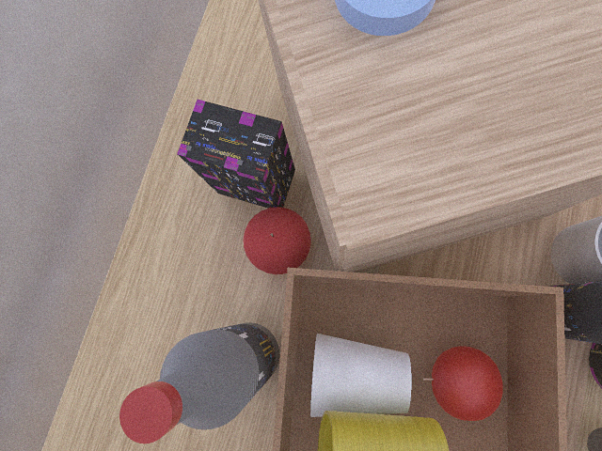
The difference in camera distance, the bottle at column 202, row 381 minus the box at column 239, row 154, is -11.7 cm.
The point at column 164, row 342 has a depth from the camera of 55.0 cm.
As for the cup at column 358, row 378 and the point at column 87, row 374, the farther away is the point at column 87, row 374.
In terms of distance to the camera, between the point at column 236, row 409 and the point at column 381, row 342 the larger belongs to the point at column 381, row 342.
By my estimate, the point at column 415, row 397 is 51.3 cm from the camera.
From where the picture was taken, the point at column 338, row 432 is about 39.2 cm away.
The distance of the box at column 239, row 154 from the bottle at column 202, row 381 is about 21.1 cm.
